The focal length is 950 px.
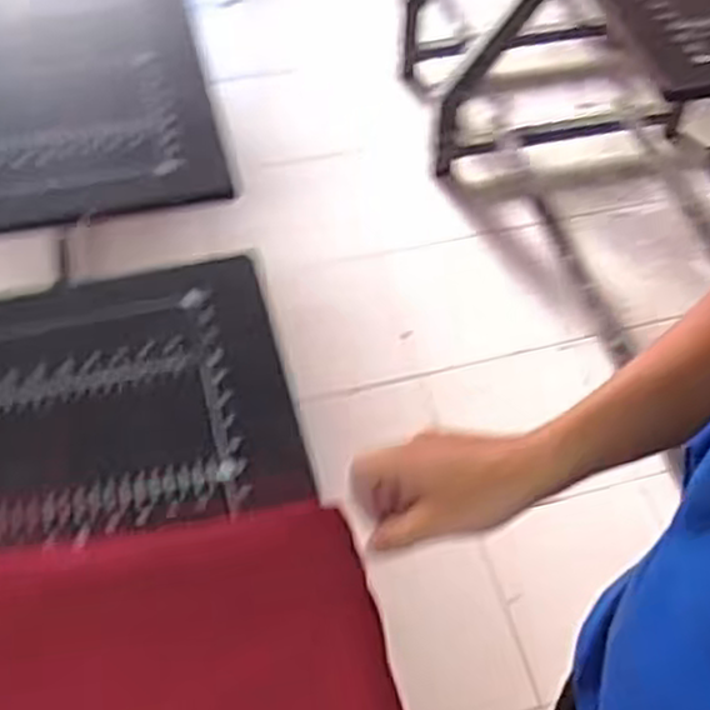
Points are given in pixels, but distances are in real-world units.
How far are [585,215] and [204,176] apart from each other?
1403mm

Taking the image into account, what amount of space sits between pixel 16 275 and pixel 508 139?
1086mm

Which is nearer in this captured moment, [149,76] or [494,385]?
[149,76]

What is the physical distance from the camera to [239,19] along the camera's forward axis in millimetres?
2510

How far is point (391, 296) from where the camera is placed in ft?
6.394

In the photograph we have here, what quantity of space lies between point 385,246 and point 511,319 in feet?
1.046

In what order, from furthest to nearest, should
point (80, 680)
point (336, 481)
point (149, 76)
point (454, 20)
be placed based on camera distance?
point (454, 20), point (336, 481), point (149, 76), point (80, 680)

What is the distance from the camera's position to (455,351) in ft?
6.103

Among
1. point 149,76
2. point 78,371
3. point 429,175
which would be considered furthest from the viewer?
point 429,175

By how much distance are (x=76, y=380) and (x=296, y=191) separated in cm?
142.5

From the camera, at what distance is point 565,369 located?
6.025 ft

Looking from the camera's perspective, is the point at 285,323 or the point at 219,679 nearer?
the point at 219,679

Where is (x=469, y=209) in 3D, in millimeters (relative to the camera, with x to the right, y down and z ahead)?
(255, -324, 2085)

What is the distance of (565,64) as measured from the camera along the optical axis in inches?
91.04

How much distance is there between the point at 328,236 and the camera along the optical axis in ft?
6.594

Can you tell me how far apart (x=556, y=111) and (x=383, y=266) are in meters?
0.615

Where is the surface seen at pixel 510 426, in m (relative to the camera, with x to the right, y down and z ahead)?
(0.295, 0.135, 1.784)

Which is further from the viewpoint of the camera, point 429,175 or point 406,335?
point 429,175

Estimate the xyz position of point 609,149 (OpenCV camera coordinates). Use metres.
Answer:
(0.605, -0.489, 2.197)

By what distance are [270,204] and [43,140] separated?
46.52 inches

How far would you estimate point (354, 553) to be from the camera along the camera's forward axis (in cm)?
63.6

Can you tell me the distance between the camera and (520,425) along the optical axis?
1.794m

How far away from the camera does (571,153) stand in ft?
7.091
